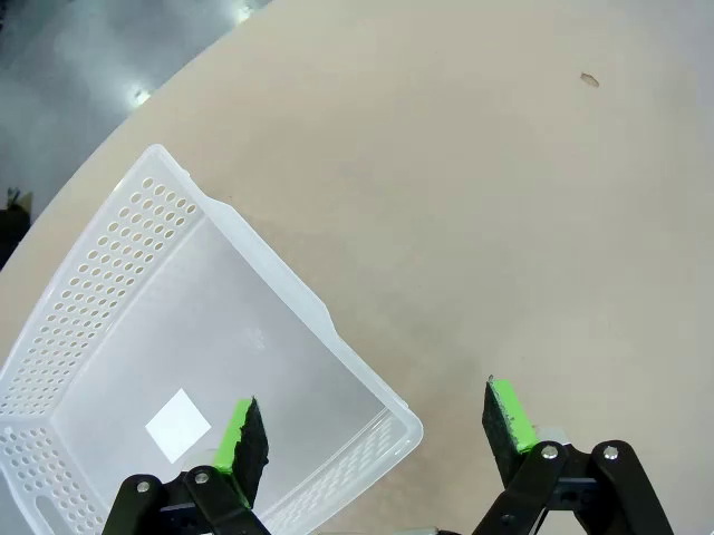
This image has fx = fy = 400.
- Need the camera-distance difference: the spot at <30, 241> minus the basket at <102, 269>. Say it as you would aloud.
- Eight centimetres.
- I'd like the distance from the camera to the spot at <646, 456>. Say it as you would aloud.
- Twenty centimetres.
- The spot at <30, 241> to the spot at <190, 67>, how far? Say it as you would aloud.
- Twenty-three centimetres.
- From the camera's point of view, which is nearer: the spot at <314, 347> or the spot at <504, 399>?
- The spot at <504, 399>.
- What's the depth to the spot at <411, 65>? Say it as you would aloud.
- Twenty-six centimetres.
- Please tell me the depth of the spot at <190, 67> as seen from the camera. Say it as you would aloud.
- Thirty centimetres.
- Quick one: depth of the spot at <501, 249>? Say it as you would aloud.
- Twenty-four centimetres.
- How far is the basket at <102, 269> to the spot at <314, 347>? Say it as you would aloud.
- Fifteen centimetres.
